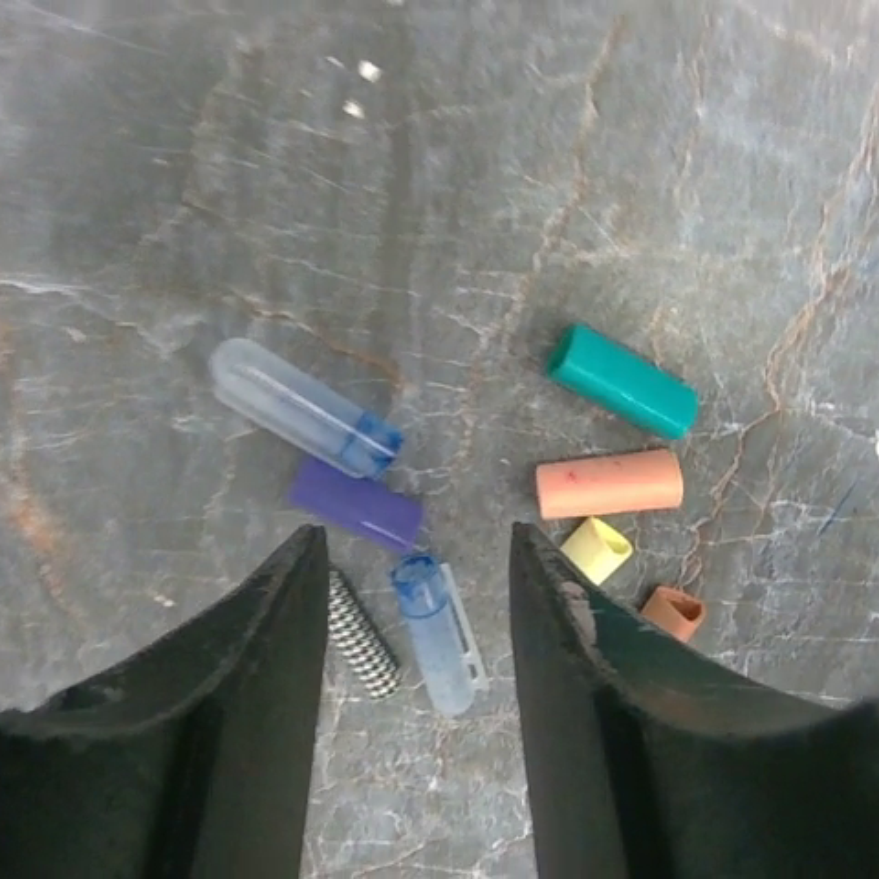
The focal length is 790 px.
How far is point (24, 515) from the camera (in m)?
0.196
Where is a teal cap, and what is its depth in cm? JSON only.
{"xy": [596, 365], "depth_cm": 15.8}
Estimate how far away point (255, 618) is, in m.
0.097
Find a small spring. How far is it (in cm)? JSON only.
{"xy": [359, 641], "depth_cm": 19.8}
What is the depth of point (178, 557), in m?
0.198
